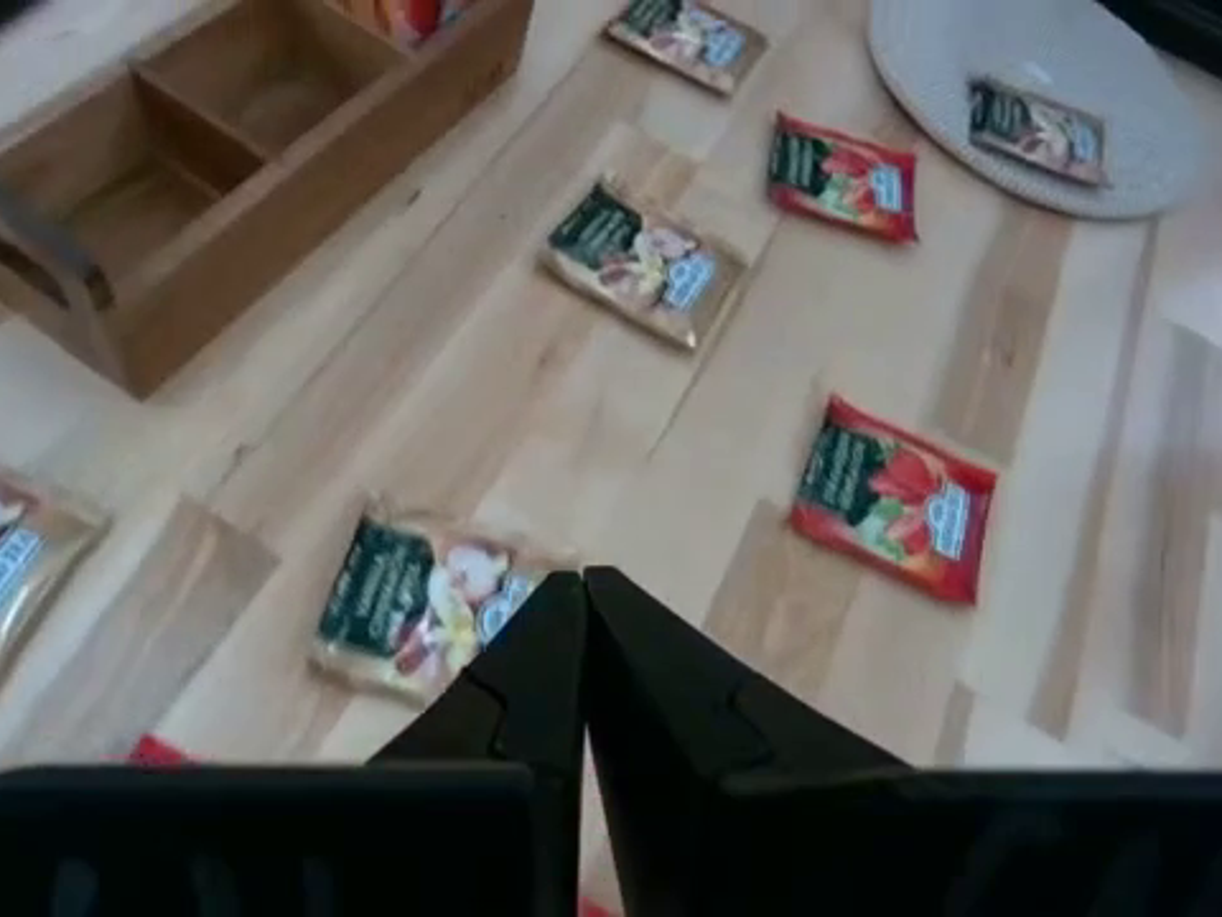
From this photo, how wide is the orange-red packet at (x=894, y=497)? Use inches. Roughly is fine. Use a full sentence.
The orange-red packet at (x=894, y=497) measures 3 inches across.
distance camera the red sachet at (x=838, y=177)
Use inches. Roughly is fine. Use a full sentence.
The red sachet at (x=838, y=177) appears at a camera distance of 15 inches.
What is the distance between the camera and the wooden tray? Use inches. Roughly is fine. Use a full sentence.
The depth of the wooden tray is 12 inches.
Tell me how far into the scene the orange-red packet at (x=894, y=497) sits, measured from the camera. Use inches. Roughly is fine. Use a full sentence.
By my estimate, the orange-red packet at (x=894, y=497) is 13 inches from the camera.
